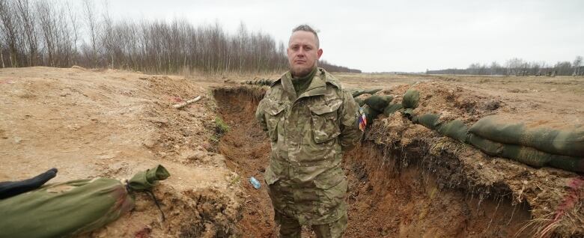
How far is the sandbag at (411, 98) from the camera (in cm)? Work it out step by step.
Opposite edges: (411, 89), (411, 108)
Actual size: about 28.5 cm
Apparent size = 108 - 89 = 19 px
Focal length: about 290 px
Depth = focal length * actual size / apparent size = 290 * 28.5 / 19 = 435.0 cm
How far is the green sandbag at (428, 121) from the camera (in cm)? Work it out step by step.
Opposite edges: (417, 121), (438, 121)
Actual size: about 26.8 cm
Apparent size = 438 - 417 = 21 px
Depth = focal length * actual size / apparent size = 290 * 26.8 / 21 = 370.1 cm
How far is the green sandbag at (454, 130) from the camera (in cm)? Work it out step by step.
Opposite edges: (436, 128), (466, 138)
Actual size: about 34.8 cm
Apparent size = sqrt((466 - 436)^2 + (138 - 128)^2) = 32 px
Depth = focal length * actual size / apparent size = 290 * 34.8 / 32 = 315.4 cm
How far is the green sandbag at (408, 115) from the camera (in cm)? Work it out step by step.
Opposite edges: (401, 114), (417, 114)
Actual size: about 21.6 cm
Apparent size = 417 - 401 = 16 px
Depth = focal length * actual size / apparent size = 290 * 21.6 / 16 = 391.5 cm
